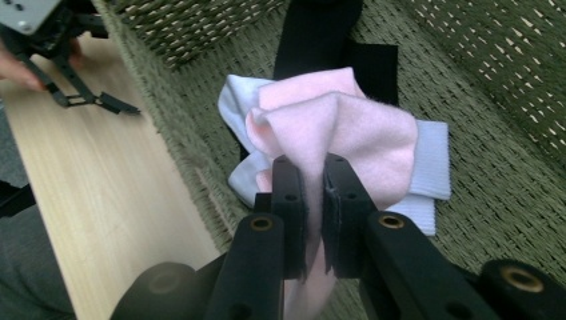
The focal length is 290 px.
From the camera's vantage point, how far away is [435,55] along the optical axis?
28.0 centimetres

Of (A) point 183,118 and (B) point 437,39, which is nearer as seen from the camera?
(A) point 183,118

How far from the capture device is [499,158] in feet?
0.821

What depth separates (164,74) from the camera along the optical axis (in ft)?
0.904

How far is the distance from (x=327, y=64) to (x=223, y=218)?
176 mm

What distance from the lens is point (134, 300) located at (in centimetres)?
5.2

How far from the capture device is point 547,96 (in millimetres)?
219

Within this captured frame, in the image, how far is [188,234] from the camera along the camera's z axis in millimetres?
280

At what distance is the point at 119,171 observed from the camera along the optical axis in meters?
0.308

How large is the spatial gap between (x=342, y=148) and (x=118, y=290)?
0.886ft

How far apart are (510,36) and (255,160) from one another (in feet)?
0.730

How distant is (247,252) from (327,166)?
0.048 meters

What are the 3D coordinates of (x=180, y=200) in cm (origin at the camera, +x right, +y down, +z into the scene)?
(-10.1, 4.0, 28.9)

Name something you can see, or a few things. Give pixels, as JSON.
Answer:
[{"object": "pink sock", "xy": [347, 127]}]

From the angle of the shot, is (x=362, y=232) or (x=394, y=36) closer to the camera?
(x=362, y=232)

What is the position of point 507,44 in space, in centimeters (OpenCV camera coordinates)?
(17.7, -9.1, 22.5)

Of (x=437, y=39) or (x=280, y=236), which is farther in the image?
(x=437, y=39)

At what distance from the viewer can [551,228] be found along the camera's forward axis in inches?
9.15
